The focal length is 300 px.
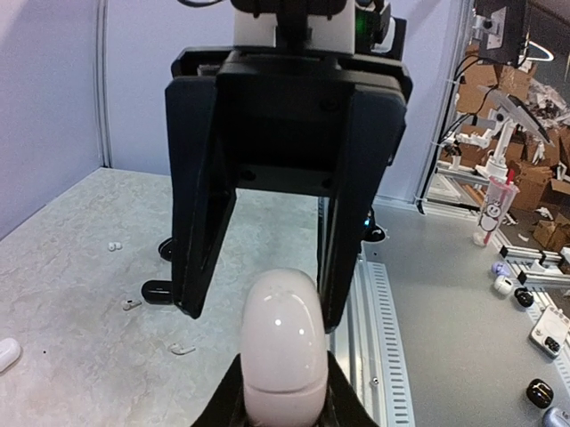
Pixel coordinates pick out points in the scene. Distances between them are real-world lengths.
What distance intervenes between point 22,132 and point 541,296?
1310mm

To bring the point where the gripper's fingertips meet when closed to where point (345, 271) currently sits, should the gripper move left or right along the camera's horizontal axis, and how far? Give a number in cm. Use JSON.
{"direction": "right", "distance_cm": 1.8}

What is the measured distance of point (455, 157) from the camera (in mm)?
1166

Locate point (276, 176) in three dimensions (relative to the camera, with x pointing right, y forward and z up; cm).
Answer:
(-0.3, 14.3, 1.5)

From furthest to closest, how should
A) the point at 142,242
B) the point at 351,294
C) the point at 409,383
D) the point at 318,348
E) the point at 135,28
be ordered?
the point at 135,28, the point at 142,242, the point at 351,294, the point at 409,383, the point at 318,348

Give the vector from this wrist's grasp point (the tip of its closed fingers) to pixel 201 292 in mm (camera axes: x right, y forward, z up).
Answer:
(-28, 6, 24)

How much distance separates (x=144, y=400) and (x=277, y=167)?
0.344 meters

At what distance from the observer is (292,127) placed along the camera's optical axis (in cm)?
12.5

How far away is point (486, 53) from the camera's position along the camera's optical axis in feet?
2.087

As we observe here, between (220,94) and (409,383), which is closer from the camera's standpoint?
(220,94)

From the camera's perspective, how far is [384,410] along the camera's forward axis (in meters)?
0.318

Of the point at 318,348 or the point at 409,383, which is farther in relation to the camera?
the point at 409,383

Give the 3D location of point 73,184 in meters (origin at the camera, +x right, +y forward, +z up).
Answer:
(-0.631, 0.764, 0.074)

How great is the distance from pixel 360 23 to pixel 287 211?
22.73 inches

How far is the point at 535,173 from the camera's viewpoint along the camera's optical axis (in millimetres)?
2888

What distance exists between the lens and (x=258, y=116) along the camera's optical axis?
11.9cm

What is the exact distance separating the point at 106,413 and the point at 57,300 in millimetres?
230

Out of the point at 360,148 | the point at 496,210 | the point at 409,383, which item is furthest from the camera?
the point at 496,210

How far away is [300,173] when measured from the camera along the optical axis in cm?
13.9

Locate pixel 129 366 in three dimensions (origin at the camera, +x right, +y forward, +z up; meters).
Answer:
(-0.205, 0.333, -0.210)

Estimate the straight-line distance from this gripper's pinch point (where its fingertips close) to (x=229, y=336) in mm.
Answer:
350

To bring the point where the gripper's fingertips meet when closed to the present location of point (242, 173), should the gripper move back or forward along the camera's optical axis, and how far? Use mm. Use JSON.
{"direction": "forward", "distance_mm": 53}

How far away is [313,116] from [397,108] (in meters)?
0.032

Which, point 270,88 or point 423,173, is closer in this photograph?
point 270,88

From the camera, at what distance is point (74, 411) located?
0.830 ft

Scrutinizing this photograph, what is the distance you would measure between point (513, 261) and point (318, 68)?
0.831 meters

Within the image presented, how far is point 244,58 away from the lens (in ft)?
0.353
